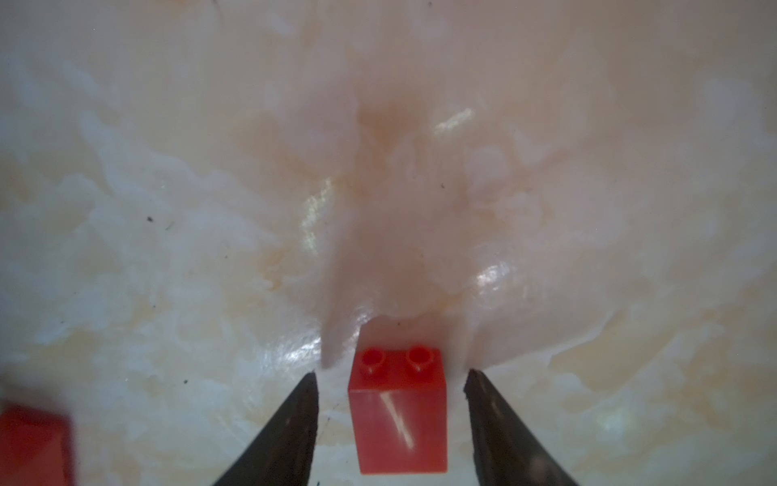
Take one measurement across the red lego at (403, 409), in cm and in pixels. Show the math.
True size ≈ 3.1 cm
Endpoints: (351, 411), (446, 409)
Apparent size = √((446 - 351)² + (411 - 409)²) = 95 px
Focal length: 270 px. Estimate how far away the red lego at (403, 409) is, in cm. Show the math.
Distance from the camera = focal length · true size / apparent size = 270 · 3.1 / 95 = 8.8 cm
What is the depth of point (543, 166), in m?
0.079
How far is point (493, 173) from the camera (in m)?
0.080
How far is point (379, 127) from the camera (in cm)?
7.7
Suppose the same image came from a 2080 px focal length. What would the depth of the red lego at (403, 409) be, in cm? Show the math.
Distance from the camera = focal length · true size / apparent size = 2080 · 3.1 / 95 = 67.9 cm
